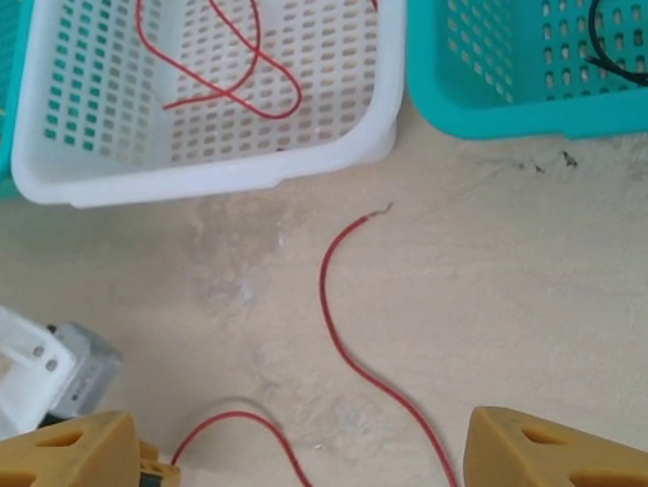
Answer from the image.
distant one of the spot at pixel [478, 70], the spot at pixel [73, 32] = spot at pixel [73, 32]
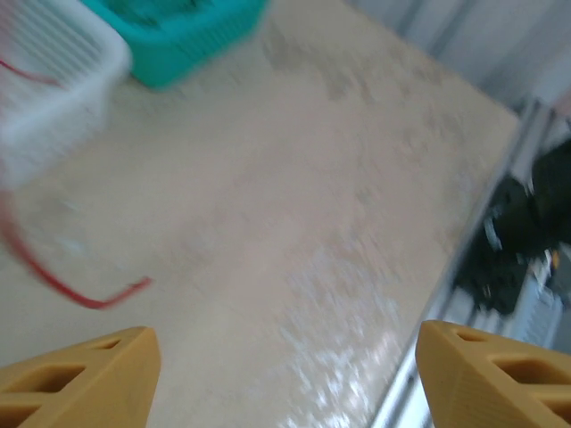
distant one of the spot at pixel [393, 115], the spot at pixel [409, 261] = spot at pixel [393, 115]
